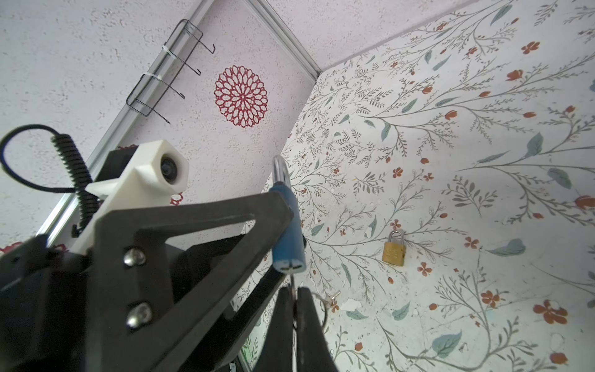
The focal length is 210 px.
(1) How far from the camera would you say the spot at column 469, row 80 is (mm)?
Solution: ~308 mm
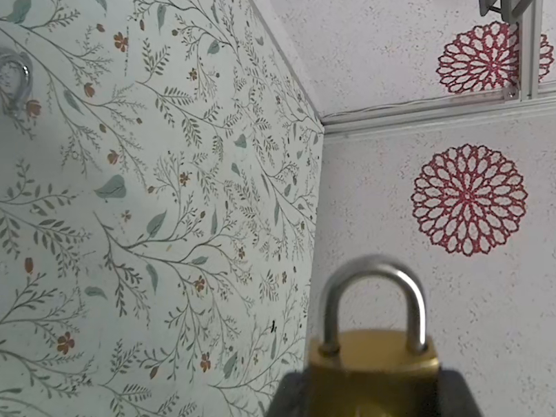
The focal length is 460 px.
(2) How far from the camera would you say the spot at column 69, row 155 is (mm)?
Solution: ~398 mm
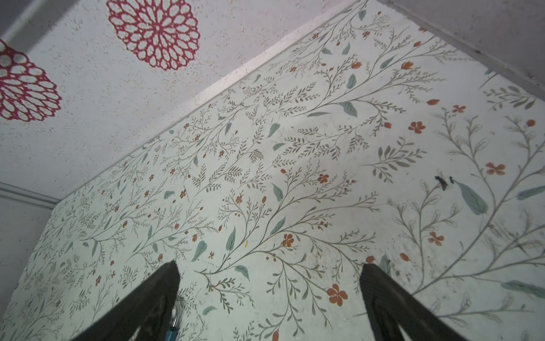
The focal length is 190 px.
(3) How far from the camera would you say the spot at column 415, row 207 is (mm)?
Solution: ~202 mm
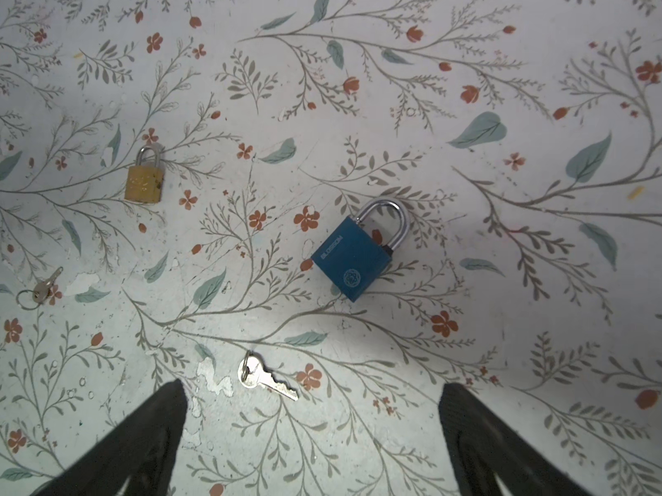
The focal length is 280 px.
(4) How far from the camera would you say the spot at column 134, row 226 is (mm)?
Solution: ~206 mm
